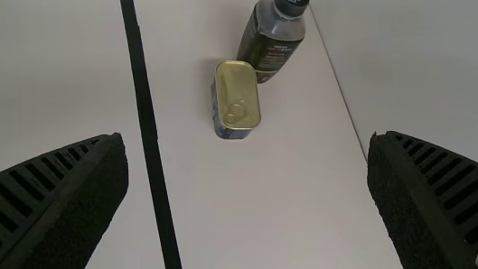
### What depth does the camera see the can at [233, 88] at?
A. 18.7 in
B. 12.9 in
A.

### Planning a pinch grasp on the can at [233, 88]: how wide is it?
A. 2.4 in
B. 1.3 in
A.

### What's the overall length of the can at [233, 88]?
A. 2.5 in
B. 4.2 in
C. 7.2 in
B.

